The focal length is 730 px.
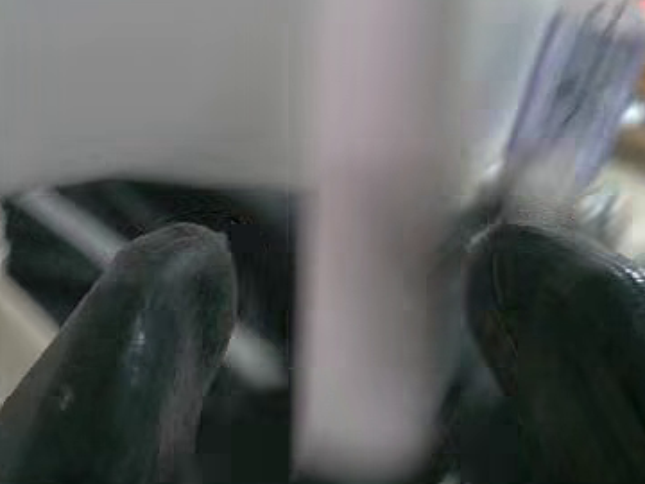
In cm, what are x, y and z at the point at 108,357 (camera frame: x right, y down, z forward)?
(-1.9, 1.0, 6.5)

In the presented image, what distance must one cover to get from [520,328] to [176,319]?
0.039 m

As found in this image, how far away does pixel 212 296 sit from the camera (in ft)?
0.295

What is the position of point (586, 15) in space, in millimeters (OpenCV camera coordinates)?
(422, -362, 1171)

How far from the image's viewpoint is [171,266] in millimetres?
81

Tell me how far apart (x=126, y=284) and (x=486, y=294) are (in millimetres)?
46

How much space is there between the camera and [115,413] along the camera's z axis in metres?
0.061

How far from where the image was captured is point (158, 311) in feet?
0.237

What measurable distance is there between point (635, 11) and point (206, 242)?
123.0 centimetres

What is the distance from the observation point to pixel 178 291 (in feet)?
0.259

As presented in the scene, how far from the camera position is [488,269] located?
9.4cm

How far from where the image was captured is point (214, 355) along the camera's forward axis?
95 mm

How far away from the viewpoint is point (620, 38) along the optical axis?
1164 millimetres

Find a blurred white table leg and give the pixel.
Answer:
(373,151)
